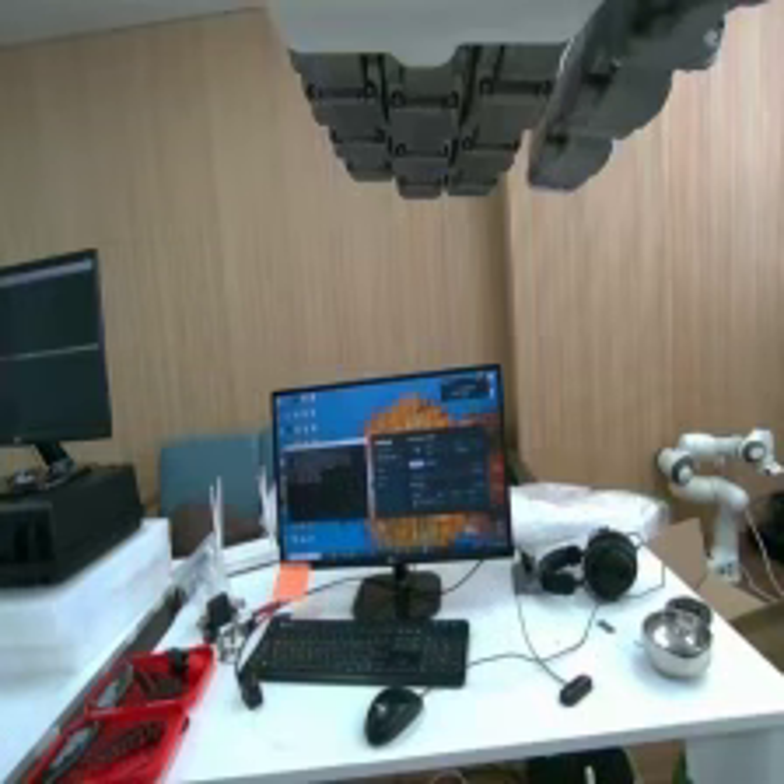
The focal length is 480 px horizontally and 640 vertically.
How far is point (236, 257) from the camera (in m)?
2.749
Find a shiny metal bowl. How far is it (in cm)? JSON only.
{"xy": [677, 645], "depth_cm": 80.8}
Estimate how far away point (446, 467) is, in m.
1.079
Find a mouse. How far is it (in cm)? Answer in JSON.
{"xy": [393, 715], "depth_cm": 76.8}
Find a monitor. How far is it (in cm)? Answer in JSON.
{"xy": [393, 474], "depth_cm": 110.0}
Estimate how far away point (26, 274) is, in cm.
111.9
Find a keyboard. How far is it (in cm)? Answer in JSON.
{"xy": [358, 649], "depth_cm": 95.7}
